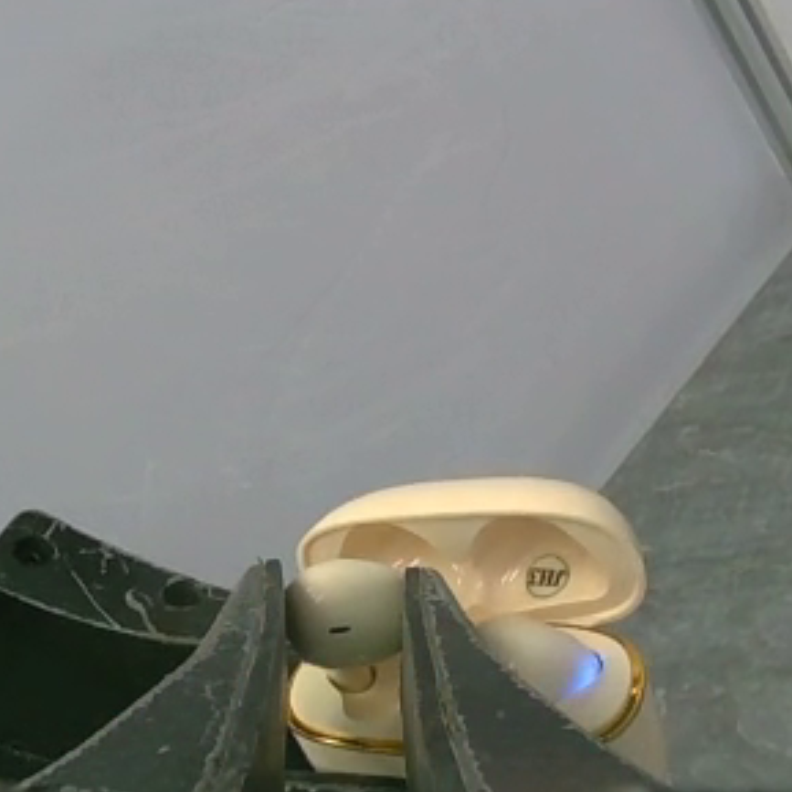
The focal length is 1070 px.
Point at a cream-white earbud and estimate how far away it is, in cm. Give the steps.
Position in the image: (352, 609)
Endpoints: (345, 560), (345, 670)
Span in the image = 670 - 560 = 110 px
True span ≈ 1.5 cm
Depth = focal length · true span / span in the image = 1070 · 1.5 / 110 = 14.6 cm
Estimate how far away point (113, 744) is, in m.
0.087
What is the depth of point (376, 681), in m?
0.155
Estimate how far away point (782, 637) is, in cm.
52.3
